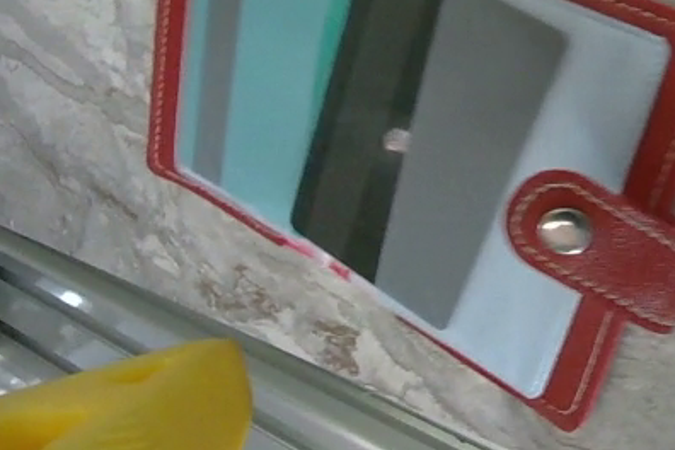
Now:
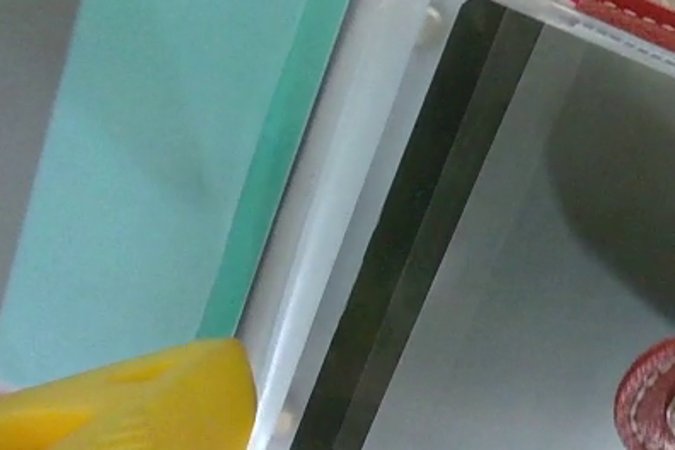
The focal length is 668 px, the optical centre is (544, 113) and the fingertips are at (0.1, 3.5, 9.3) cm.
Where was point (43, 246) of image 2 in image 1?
[237, 112]
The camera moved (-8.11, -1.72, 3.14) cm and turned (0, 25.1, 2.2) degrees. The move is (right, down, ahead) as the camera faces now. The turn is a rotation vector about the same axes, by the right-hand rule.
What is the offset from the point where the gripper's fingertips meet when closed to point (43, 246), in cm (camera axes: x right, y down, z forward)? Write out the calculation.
In image 1: (237, 112)
Lens distortion: small
Without the rotation = (237, 112) rotated by (0, -25.1, -2.2) degrees = (-246, 135)
Disparity in x = -246 − 43 = -289 px
Pixels from centre = -246 − 544 = -790 px
Depth = (focal length × move right − pixels from centre × move ahead) ÷ disparity = (668 × (-8.11) − (-790) × 3.14) ÷ (-289) = (-5417.48 − (-2480.6)) ÷ (-289) = -2936.88 ÷ (-289) = 10.2 cm
Right of the camera ≈ -7.8 cm
Down from the camera ≈ 2.1 cm
From the fingertips = (right, down, depth) − fingertips = (-7.8, 2.1, 10.2) − (0.1, 3.5, 9.3) = (-7.9, -1.4, 0.9) cm
Between the fingers? no
